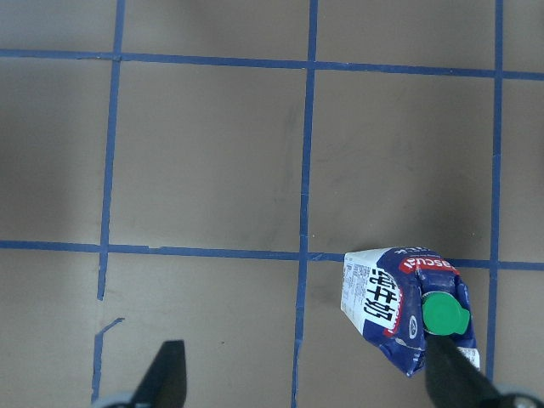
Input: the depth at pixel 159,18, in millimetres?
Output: About 488 millimetres.
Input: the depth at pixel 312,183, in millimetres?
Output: About 486 millimetres.
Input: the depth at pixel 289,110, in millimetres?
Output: About 487 millimetres.
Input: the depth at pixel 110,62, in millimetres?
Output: About 486 millimetres.
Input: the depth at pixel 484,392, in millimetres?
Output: About 109 millimetres.
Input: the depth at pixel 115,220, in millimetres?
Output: About 483 millimetres.
